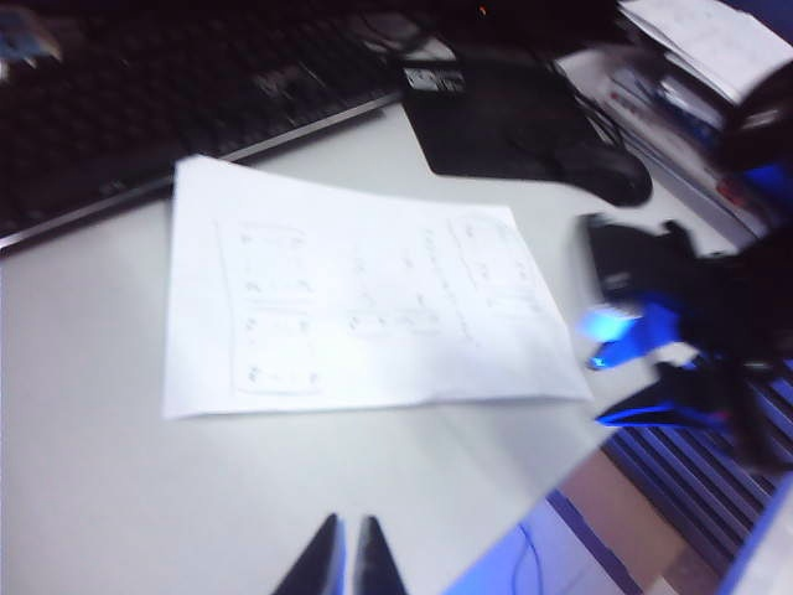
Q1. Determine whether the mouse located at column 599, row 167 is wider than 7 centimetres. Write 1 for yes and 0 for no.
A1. 0

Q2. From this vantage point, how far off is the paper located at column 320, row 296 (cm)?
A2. Roughly 40.5 centimetres from the viewpoint.

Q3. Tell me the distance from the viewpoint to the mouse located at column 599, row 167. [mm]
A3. Roughly 580 millimetres.

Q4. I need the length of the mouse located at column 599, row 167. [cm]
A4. Best guess, 11.0 centimetres.

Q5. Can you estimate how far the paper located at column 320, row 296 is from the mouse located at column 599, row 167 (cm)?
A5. They're about 34.1 centimetres apart.

